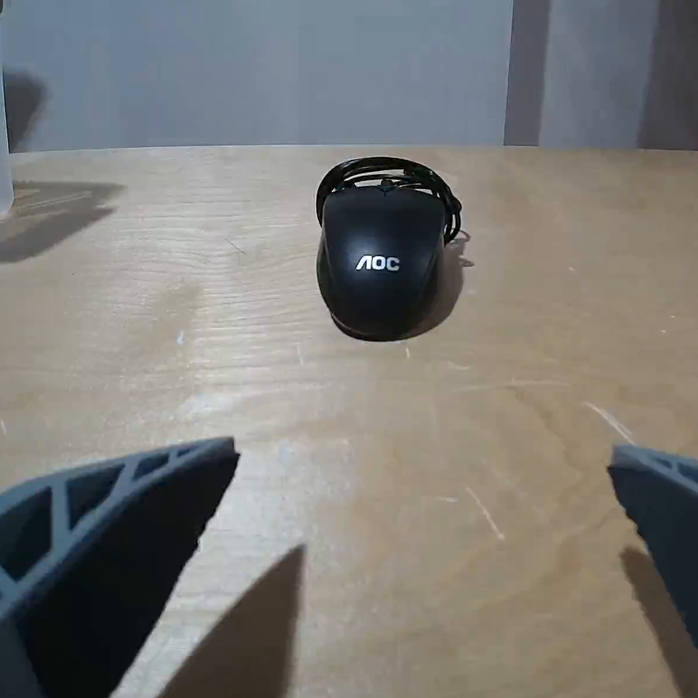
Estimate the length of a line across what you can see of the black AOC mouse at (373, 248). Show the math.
Real size ~ 5.3 cm
Edges: (318, 248), (442, 248)
Size in the image = 442 - 318 = 124 px
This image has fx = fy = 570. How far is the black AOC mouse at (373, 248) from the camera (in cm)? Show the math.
Depth = focal length * real size / size in the image = 570 * 5.3 / 124 = 24.4 cm
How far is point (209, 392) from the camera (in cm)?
19.8
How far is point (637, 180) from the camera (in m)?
0.486
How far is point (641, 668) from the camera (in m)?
0.111
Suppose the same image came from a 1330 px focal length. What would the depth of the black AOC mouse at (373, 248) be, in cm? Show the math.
Depth = focal length * real size / size in the image = 1330 * 5.3 / 124 = 56.8 cm
